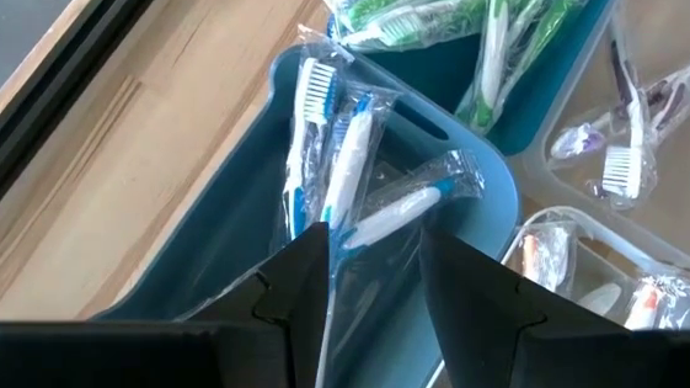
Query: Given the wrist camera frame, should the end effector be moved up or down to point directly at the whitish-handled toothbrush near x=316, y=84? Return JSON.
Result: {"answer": "up"}
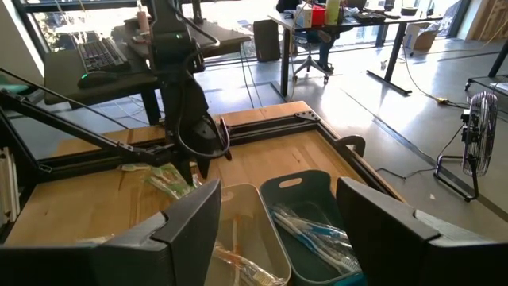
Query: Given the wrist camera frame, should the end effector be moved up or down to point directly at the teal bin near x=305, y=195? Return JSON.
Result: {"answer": "down"}
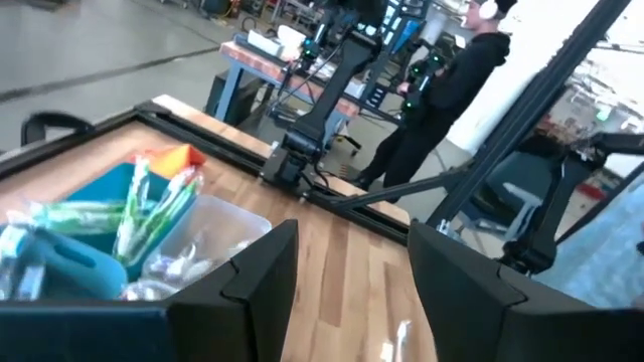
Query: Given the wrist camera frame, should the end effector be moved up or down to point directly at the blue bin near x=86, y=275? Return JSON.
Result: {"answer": "down"}
